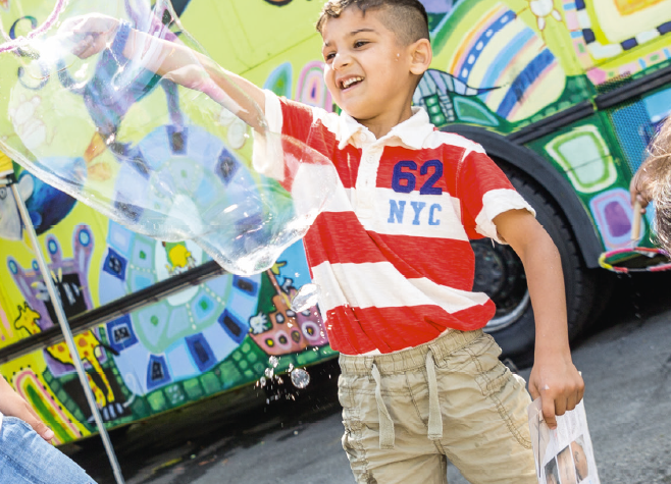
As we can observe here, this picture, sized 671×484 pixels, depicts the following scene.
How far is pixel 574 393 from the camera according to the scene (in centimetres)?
213

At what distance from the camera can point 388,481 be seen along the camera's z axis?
2279 millimetres

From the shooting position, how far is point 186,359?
6.44 metres

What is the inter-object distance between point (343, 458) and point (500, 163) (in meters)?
1.81

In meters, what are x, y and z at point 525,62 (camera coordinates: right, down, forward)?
(0.98, -0.93, 5.18)

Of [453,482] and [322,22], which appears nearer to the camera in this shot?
[322,22]

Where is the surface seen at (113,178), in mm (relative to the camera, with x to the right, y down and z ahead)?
(-531, -151, 2386)

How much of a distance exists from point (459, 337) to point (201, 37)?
403 centimetres

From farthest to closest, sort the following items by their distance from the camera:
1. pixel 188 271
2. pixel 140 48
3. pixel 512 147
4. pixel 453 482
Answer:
pixel 188 271 → pixel 512 147 → pixel 453 482 → pixel 140 48

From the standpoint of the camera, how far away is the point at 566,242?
17.4 feet

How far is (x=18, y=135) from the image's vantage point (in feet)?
7.41

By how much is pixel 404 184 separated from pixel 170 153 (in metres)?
0.57

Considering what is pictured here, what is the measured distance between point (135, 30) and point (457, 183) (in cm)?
83

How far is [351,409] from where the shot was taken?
7.72 feet

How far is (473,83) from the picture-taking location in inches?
211

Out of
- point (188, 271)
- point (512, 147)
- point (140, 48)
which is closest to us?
point (140, 48)

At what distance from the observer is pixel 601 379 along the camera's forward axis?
4.95 meters

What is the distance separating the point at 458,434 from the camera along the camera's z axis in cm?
227

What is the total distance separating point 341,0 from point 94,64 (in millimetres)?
689

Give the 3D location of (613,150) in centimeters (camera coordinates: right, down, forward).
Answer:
(140, -46, 504)

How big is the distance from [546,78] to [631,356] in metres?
1.50

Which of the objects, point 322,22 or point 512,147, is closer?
point 322,22
